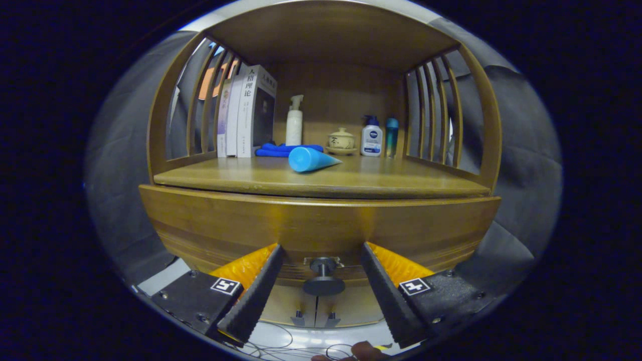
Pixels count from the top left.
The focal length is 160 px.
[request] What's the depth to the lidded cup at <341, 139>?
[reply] 390 mm
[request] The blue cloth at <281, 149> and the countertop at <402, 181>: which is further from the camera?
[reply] The blue cloth
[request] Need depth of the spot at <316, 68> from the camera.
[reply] 386 mm
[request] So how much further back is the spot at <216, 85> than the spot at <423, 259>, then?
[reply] 78 mm
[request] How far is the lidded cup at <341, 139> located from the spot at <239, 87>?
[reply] 295 mm
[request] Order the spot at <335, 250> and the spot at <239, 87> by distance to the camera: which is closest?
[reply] The spot at <335, 250>
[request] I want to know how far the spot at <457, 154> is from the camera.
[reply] 232 mm
